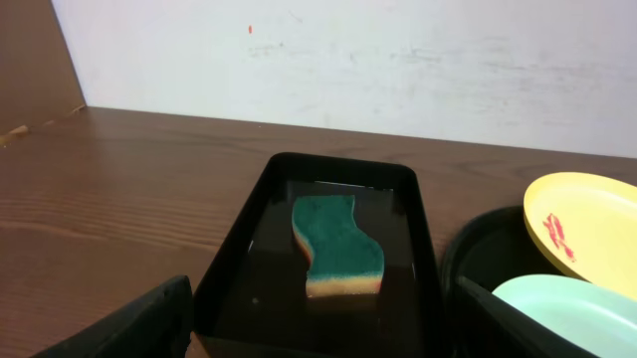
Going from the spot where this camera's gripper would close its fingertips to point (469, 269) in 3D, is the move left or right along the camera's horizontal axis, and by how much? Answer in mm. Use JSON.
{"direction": "right", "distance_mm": 149}

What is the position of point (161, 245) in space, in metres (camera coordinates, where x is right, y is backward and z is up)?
(-0.167, -0.336, -0.068)

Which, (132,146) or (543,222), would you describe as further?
(132,146)

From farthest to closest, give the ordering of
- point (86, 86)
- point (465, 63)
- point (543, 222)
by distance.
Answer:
point (86, 86), point (465, 63), point (543, 222)

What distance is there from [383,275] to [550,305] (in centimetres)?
14.7

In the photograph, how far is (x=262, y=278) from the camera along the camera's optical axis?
0.994 ft

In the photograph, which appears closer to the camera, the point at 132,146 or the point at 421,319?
the point at 421,319

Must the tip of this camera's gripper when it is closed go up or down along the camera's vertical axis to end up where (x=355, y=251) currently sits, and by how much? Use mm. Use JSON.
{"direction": "down", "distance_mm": 33}

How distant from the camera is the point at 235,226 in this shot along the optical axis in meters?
0.313

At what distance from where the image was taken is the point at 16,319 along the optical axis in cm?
25.7

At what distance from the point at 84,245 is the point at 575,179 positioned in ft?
1.878

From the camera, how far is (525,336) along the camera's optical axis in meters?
0.062

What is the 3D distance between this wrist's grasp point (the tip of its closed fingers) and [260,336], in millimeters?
188

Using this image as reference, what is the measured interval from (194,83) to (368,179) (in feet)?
1.235

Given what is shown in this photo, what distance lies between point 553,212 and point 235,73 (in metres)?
0.515

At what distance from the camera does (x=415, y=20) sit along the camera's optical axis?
483mm

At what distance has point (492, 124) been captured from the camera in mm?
570

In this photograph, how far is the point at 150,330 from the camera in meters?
0.073

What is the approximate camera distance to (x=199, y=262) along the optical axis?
319 millimetres

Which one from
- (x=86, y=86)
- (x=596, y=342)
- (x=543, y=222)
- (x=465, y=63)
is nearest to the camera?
(x=596, y=342)

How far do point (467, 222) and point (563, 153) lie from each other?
0.332 meters

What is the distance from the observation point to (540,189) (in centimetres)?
38.6

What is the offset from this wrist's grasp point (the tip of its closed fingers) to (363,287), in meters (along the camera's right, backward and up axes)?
(0.039, -0.191, -0.062)

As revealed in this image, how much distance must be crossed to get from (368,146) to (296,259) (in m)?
0.287

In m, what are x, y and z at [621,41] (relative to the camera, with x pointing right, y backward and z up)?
(0.453, -0.483, 0.209)

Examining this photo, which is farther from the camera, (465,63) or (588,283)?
(465,63)

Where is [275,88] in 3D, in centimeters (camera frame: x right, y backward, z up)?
(-8.1, -56.9, 16.2)
